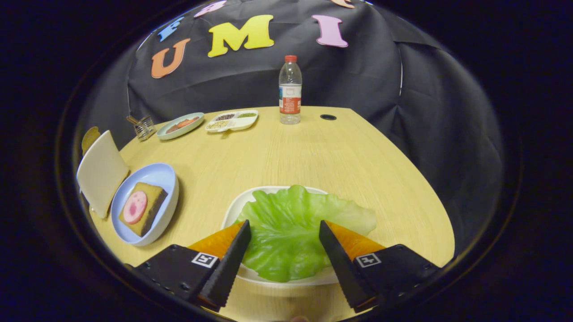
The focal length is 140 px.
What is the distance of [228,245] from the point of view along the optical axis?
8.9 centimetres

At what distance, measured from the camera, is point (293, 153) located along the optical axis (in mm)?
283

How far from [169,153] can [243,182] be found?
298mm

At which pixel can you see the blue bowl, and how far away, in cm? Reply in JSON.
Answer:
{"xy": [168, 176], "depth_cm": 19.4}

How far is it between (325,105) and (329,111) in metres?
0.209

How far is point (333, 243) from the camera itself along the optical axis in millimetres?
96

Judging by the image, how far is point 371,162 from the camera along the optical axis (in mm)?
250

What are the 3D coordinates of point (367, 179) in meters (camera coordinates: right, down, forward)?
(0.126, 0.029, 0.210)

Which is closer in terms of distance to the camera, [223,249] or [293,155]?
[223,249]

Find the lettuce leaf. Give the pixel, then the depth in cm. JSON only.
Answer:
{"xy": [291, 219], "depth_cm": 14.6}

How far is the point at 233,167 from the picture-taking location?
0.246 m

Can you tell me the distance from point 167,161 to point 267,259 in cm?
36.0

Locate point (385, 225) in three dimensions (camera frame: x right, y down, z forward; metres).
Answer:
(0.118, 0.088, 0.134)

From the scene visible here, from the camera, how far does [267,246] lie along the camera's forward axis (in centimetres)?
11.7

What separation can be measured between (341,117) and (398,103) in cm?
49.5

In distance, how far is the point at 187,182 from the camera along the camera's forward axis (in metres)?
0.210

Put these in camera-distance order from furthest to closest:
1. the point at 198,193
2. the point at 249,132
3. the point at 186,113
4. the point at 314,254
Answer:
the point at 186,113
the point at 249,132
the point at 198,193
the point at 314,254

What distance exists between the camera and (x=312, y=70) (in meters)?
0.570

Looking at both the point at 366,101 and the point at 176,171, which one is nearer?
the point at 176,171
